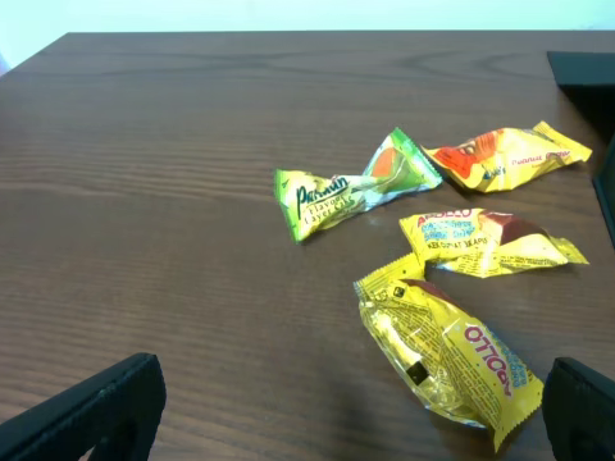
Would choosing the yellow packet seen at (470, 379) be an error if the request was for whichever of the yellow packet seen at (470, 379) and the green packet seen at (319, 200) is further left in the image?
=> yes
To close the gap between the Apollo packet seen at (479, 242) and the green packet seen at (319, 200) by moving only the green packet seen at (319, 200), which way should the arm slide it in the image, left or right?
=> right
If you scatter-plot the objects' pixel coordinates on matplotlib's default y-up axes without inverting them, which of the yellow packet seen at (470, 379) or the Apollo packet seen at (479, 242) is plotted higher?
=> the yellow packet
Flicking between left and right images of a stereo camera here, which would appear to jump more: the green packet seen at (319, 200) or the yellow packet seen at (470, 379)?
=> the yellow packet
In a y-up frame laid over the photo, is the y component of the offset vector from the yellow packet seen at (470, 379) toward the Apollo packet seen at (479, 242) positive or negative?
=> positive
